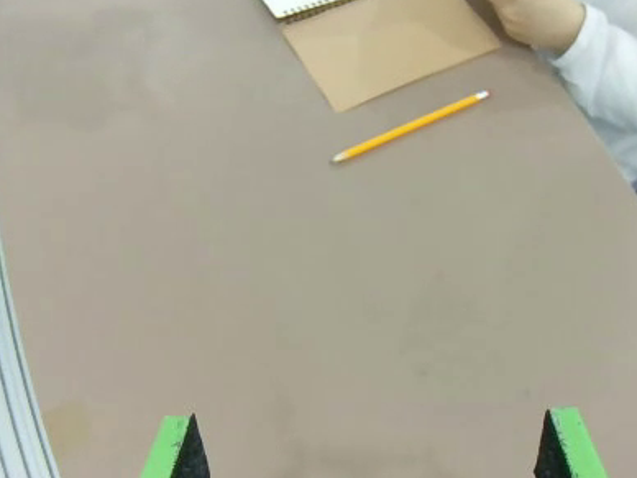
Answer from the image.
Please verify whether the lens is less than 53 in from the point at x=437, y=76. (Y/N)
Y
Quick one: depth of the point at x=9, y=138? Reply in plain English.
From the viewpoint of this photo, the point at x=9, y=138 is 58.9 cm away.
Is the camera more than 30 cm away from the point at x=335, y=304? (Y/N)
Y
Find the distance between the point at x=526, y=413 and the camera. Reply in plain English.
The point at x=526, y=413 is at a depth of 45.4 cm.
